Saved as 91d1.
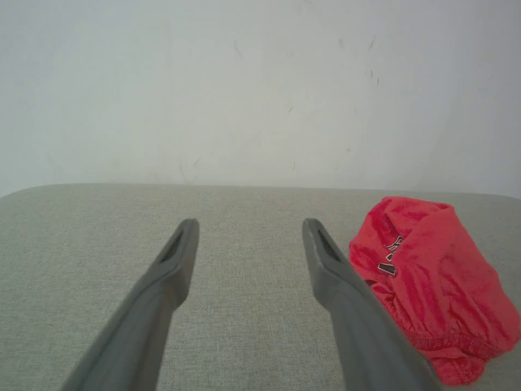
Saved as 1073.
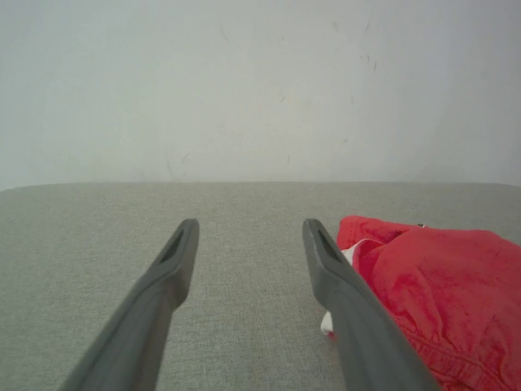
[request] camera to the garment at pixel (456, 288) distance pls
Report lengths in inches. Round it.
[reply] 8
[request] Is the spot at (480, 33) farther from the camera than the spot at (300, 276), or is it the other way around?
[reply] spot at (480, 33)
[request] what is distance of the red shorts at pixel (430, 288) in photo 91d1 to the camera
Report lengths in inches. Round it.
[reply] 8
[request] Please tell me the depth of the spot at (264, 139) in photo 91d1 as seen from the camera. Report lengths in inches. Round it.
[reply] 24
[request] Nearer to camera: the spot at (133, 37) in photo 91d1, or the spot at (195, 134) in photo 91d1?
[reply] spot at (133, 37) in photo 91d1
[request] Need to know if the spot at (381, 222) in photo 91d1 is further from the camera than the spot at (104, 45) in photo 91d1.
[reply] No
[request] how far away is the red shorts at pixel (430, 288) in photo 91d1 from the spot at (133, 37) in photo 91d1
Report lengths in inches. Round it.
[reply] 23
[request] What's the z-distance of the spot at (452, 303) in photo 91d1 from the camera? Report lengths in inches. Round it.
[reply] 8
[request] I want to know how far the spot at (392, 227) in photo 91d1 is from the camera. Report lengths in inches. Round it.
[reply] 11
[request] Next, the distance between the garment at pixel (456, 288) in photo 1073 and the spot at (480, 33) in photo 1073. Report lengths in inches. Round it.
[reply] 23
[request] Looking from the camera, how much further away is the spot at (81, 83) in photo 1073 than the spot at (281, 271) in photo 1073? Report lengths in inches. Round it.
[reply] 9
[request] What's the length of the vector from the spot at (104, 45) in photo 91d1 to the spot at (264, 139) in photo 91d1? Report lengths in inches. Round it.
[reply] 14
